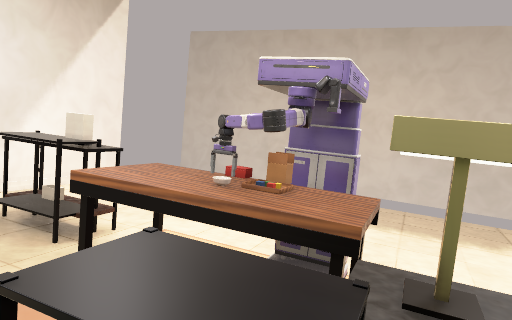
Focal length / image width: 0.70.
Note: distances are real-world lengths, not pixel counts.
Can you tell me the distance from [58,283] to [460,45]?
22.641 feet

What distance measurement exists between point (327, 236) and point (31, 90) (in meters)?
4.65

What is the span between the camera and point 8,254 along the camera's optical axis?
264.7 cm

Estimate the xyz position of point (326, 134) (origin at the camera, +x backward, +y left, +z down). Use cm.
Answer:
(-241.5, -46.9, -17.0)

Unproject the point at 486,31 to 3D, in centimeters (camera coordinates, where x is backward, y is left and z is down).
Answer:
(-584.4, -370.9, -206.8)

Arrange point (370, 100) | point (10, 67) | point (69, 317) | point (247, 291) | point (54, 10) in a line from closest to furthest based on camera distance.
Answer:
point (69, 317) < point (247, 291) < point (10, 67) < point (54, 10) < point (370, 100)

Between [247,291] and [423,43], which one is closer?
[247,291]

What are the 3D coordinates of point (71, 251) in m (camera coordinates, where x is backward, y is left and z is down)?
(-2.815, 1.430, 0.709)

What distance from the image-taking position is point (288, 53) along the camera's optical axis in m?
7.22

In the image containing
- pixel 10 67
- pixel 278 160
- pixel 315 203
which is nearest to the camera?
pixel 315 203

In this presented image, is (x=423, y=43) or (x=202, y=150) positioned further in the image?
(x=202, y=150)

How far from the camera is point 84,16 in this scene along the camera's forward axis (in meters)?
5.17

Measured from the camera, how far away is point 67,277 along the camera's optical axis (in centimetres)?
56.3

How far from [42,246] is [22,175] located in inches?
89.18

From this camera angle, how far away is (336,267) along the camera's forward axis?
1.38 m

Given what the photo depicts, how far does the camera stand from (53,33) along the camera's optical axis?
15.686 ft

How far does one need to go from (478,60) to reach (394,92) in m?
1.35

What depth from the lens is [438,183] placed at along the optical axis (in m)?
6.23

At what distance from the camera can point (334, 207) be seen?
160.9 cm

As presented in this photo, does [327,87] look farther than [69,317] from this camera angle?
Yes

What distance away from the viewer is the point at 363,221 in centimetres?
139.9

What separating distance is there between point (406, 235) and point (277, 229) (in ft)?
10.91

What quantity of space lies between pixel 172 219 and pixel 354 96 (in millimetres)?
2594
